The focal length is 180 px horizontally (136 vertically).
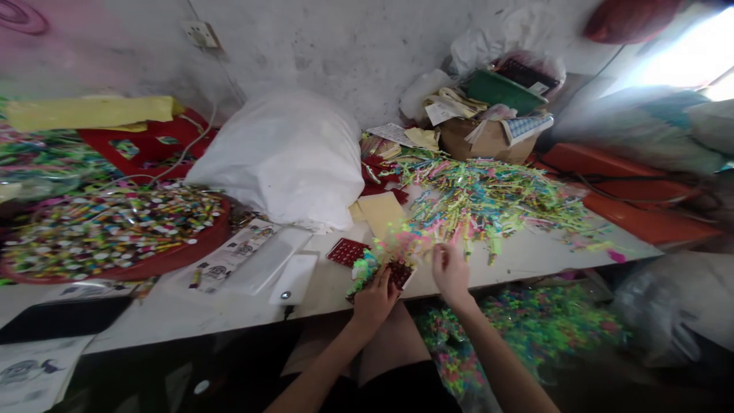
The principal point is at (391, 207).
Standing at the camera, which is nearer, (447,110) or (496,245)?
(496,245)

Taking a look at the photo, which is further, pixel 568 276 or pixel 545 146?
pixel 545 146

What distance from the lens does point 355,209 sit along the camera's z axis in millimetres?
704

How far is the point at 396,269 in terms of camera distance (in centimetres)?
51.0

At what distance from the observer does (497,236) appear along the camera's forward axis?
620 millimetres

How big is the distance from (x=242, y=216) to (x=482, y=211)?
2.766 feet

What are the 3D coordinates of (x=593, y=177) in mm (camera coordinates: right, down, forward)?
(1126, -219, 1007)

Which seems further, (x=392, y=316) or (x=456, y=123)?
(x=456, y=123)

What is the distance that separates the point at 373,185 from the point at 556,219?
746 mm

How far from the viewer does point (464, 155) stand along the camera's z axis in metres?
0.895

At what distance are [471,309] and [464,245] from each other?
0.310m

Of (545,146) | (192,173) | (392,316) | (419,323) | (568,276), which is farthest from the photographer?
(545,146)

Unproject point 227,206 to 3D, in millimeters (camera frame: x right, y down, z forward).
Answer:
(-462, 0, 509)

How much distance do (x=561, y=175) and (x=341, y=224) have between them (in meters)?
1.316

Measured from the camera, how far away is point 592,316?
0.802 metres

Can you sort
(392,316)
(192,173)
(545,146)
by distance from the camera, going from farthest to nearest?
(545,146)
(192,173)
(392,316)

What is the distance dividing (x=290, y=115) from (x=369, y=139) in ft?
1.978

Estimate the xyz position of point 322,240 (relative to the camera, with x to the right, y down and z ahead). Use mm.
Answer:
(-221, 145, 578)

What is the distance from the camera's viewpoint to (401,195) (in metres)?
0.784

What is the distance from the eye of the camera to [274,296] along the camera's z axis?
0.405 meters

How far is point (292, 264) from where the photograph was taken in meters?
0.468

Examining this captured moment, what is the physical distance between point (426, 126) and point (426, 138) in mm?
134

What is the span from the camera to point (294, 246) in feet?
1.757
